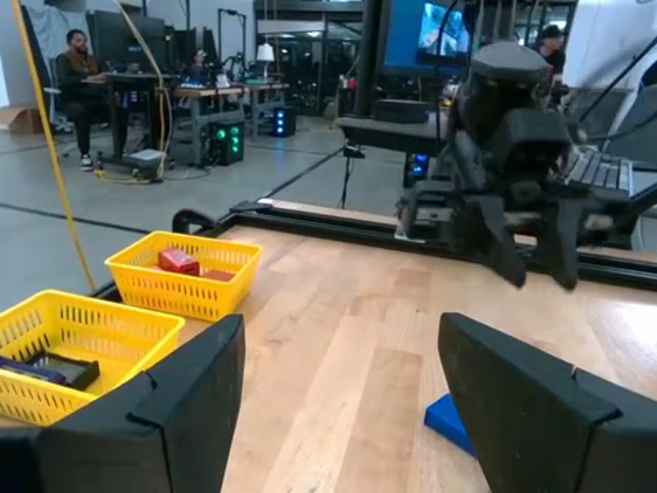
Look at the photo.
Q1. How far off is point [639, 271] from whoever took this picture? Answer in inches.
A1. Around 26.1 in

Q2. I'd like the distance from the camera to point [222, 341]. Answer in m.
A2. Around 0.087 m

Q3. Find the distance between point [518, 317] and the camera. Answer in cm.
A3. Around 54.3 cm

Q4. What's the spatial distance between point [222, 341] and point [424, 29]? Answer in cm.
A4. Around 116.1 cm

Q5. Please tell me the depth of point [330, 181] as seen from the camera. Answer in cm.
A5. Around 436.4 cm

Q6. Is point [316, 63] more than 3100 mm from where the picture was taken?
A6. Yes

